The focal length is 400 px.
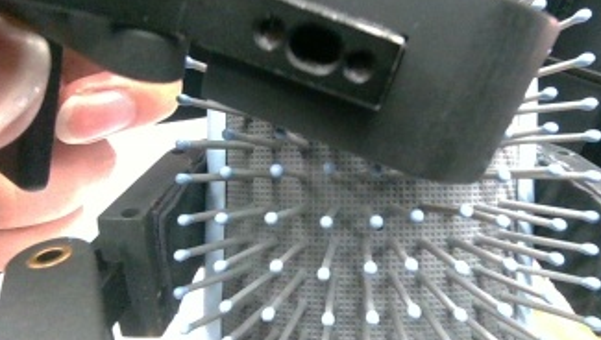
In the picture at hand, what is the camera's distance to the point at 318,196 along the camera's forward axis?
0.256 ft

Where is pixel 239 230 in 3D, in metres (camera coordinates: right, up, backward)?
(-0.012, -0.012, -0.080)

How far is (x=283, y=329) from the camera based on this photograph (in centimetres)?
8.0

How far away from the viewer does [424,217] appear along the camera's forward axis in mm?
78

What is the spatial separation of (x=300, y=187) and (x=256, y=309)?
0.026m

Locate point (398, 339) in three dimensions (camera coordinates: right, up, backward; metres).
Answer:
(0.019, -0.032, -0.076)

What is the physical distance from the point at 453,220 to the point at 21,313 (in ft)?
0.226

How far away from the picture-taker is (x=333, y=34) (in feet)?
0.145

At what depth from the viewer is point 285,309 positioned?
3.18 inches

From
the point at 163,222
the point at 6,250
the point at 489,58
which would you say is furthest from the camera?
the point at 6,250

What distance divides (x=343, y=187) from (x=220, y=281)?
0.095 feet

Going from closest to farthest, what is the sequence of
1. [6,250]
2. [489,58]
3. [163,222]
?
1. [489,58]
2. [163,222]
3. [6,250]

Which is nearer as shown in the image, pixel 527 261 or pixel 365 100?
pixel 365 100

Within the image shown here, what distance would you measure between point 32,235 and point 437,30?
11.2cm

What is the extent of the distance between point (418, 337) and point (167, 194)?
0.055m

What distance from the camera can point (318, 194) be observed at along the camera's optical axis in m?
0.078

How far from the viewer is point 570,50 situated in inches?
52.19

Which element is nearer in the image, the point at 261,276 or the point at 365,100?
the point at 365,100

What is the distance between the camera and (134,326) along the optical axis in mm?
72

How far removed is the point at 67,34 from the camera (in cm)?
4.8

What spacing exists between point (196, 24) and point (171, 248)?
0.040m

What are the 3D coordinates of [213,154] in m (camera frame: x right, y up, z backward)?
(-0.016, 0.003, -0.078)

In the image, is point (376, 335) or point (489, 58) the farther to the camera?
point (376, 335)
